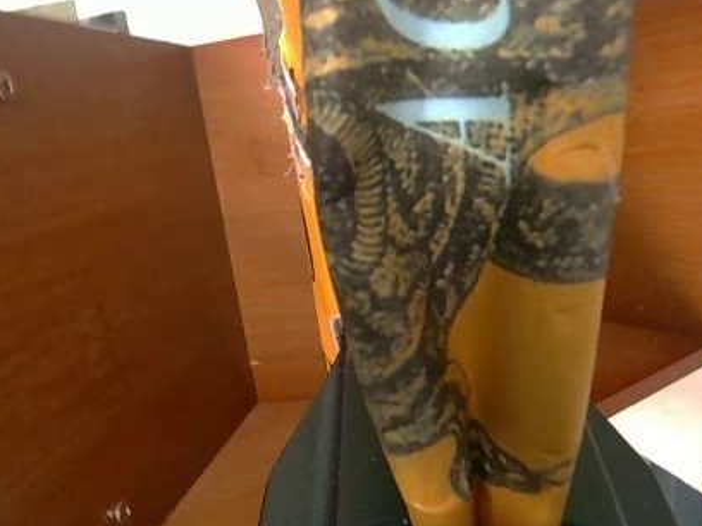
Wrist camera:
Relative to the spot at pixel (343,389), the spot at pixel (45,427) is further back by 6.8 inches.
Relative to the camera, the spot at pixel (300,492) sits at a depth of 2.6 inches.
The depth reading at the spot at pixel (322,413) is 3.0 inches.
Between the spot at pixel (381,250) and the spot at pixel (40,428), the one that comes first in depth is the spot at pixel (381,250).
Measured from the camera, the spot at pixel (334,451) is 2.8 inches away.
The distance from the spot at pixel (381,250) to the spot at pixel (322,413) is 1.1 inches.
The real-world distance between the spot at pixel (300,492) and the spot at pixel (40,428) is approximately 8.5 inches.
